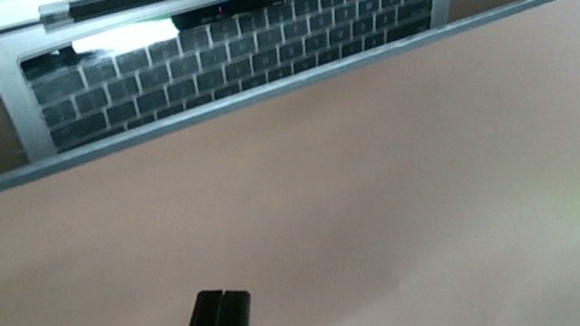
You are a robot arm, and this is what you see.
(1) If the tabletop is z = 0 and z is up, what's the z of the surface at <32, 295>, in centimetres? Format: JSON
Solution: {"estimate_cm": 0.0}
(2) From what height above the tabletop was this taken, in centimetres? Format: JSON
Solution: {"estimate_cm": 31.0}
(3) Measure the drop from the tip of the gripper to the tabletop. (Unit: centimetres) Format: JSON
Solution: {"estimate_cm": 17.4}
